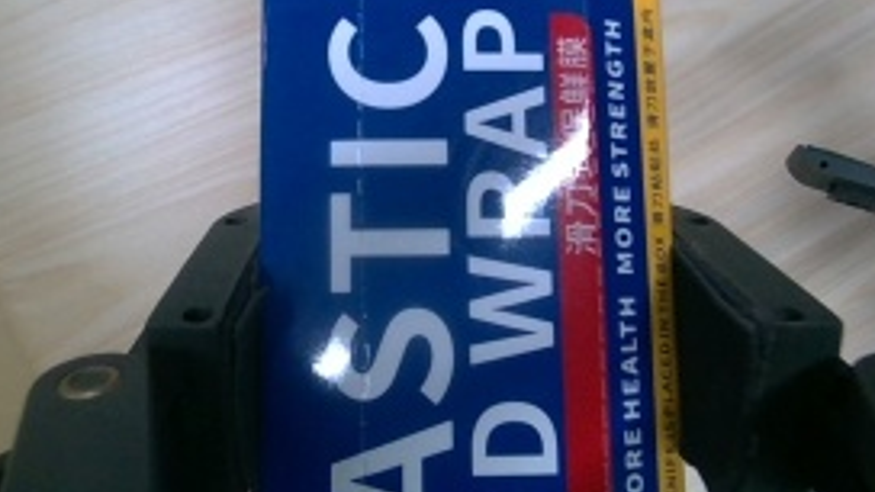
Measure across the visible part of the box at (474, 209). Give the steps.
True size ≈ 5.1 cm
Edges: (262, 209), (670, 209)
Size in pixels = 670 - 262 = 408 px
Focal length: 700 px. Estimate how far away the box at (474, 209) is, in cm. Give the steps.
Depth = focal length * true size / size in pixels = 700 * 5.1 / 408 = 8.7 cm
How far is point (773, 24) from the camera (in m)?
0.36
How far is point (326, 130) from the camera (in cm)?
8.7
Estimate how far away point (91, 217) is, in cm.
28.5
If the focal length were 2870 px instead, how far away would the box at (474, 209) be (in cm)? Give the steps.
Depth = focal length * true size / size in pixels = 2870 * 5.1 / 408 = 35.9 cm
